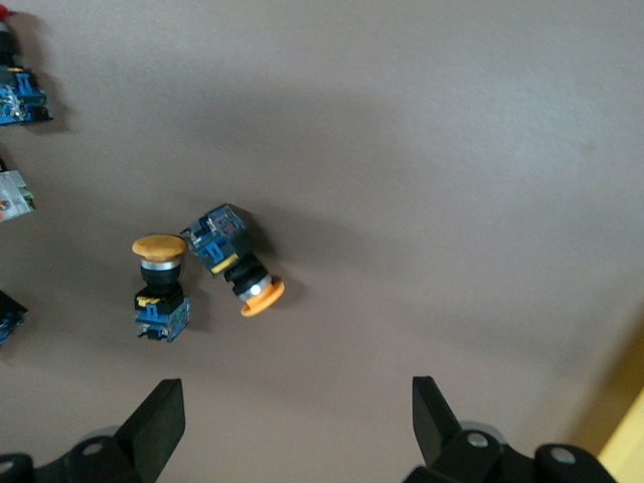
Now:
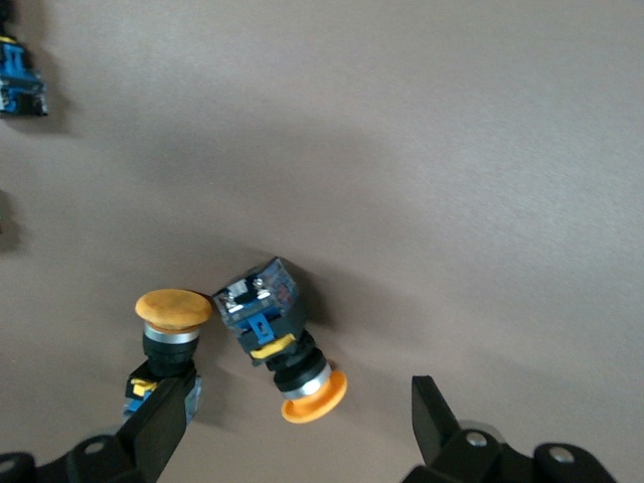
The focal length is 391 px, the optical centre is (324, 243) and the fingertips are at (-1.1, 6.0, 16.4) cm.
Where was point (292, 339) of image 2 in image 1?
[236, 257]
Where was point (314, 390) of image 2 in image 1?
[259, 292]
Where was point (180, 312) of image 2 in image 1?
[162, 247]
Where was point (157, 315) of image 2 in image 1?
[146, 250]
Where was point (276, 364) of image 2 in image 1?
[229, 276]
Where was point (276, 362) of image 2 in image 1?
[229, 275]
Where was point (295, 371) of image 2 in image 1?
[244, 280]
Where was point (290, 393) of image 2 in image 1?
[242, 295]
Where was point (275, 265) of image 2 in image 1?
[223, 209]
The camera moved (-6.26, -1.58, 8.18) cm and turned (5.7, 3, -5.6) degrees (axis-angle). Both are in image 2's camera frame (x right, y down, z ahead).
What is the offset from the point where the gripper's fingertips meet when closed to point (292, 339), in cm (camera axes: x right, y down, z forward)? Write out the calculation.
Match in image 1: (236, 257)
Lens distortion: small
Without the rotation = (236, 257) rotated by (-5.7, -3, 5.6) degrees = (211, 287)
Shift in x = 211 − 292 = -81 px
Pixels from centre = 211 − 324 = -113 px
Depth = (focal length × move right − pixels from centre × move ahead) ÷ shift = (391 × (-6.26) − (-113) × 8.18) ÷ (-81) = (-2447.66 − (-924.34)) ÷ (-81) = -1523.32 ÷ (-81) = 18.8 cm
Right of the camera = (x − centre x) × depth ÷ focal length = (292 − 324) × 18.8 ÷ 391 = -1.5 cm
Down from the camera = (y − centre y) × depth ÷ focal length = (339 − 243) × 18.8 ÷ 391 = 4.6 cm
Offset = (right, down, depth) − fingertips = (-1.5, 4.6, 18.8) − (-1.1, 6.0, 16.4) = (-0.4, -1.4, 2.4) cm
If I closed now, would that point be between the fingertips? no
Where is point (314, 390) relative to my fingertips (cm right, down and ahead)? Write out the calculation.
Match in image 1: (259, 292)
Lens distortion: small
Without the rotation = (259, 292) rotated by (-5.7, -3, 5.6) degrees = (230, 325)
Shift in x = 230 − 314 = -84 px
Pixels from centre = 230 − 324 = -94 px
Depth = (focal length × move right − pixels from centre × move ahead) ÷ shift = (391 × (-6.26) − (-94) × 8.18) ÷ (-84) = (-2447.66 − (-768.92)) ÷ (-84) = -1678.74 ÷ (-84) = 20.0 cm
Right of the camera = (x − centre x) × depth ÷ focal length = (314 − 324) × 20.0 ÷ 391 = -0.5 cm
Down from the camera = (y − centre y) × depth ÷ focal length = (390 − 243) × 20.0 ÷ 391 = 7.5 cm
Offset = (right, down, depth) − fingertips = (-0.5, 7.5, 20.0) − (-1.1, 6.0, 16.4) = (0.6, 1.5, 3.6) cm
If I closed now, would that point be between the fingertips? no
